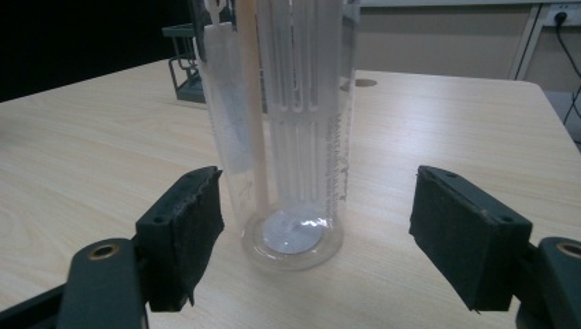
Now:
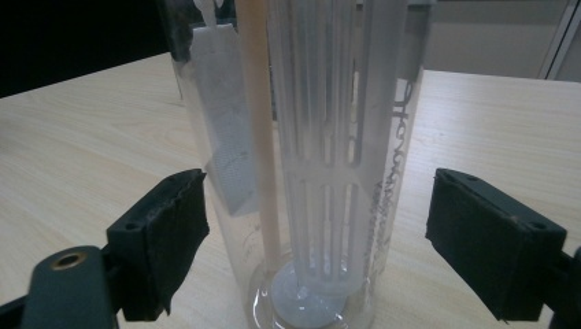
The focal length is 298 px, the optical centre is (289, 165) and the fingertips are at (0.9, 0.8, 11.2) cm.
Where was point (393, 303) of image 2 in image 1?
[359, 237]
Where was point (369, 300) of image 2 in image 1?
[333, 222]
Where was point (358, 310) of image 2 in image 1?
[329, 242]
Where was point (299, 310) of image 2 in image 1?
[284, 244]
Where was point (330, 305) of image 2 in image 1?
[308, 236]
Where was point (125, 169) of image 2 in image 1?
[132, 154]
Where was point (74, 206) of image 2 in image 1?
[90, 183]
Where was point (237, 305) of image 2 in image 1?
[237, 241]
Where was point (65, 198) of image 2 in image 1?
[81, 177]
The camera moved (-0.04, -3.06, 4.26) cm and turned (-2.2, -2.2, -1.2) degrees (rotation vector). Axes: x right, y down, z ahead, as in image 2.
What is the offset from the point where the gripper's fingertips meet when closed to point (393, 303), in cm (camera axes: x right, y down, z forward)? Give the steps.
Same point in image 1: (359, 237)
Lens distortion: small
Corrected for the turn = (359, 237) rotated by (2.2, 2.2, 1.2) degrees = (369, 227)
Disparity in y = 227 - 303 = -76 px
Pixels from centre = 227 - 165 = 62 px
Depth = (focal length * move down - pixels from centre * move ahead) / disparity = (298 * (-3.06) - 62 * 4.26) / (-76) = (-911.88 - 264.12) / (-76) = -1176 / (-76) = 15.5 cm
Right of the camera = (x - centre x) * depth / focal length = (393 - 289) * 15.5 / 298 = 5.4 cm
Down from the camera = (y - centre y) * depth / focal length = (303 - 165) * 15.5 / 298 = 7.2 cm
From the fingertips = (right, down, depth) - fingertips = (5.4, 7.2, 15.5) - (0.9, 0.8, 11.2) = (4.5, 6.4, 4.3) cm
Would closing now pinch that exact spot? no
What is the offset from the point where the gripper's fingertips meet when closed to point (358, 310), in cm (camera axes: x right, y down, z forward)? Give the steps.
Same point in image 1: (329, 242)
Lens distortion: small
Corrected for the turn = (329, 242) rotated by (2.2, 2.2, 1.2) degrees = (339, 231)
Disparity in y = 231 - 310 = -79 px
Pixels from centre = 231 - 165 = 66 px
Depth = (focal length * move down - pixels from centre * move ahead) / disparity = (298 * (-3.06) - 66 * 4.26) / (-79) = (-911.88 - 281.16) / (-79) = -1193.04 / (-79) = 15.1 cm
Right of the camera = (x - centre x) * depth / focal length = (358 - 289) * 15.1 / 298 = 3.5 cm
Down from the camera = (y - centre y) * depth / focal length = (310 - 165) * 15.1 / 298 = 7.3 cm
From the fingertips = (right, down, depth) - fingertips = (3.5, 7.3, 15.1) - (0.9, 0.8, 11.2) = (2.6, 6.5, 3.9) cm
Would closing now pinch that exact spot? no
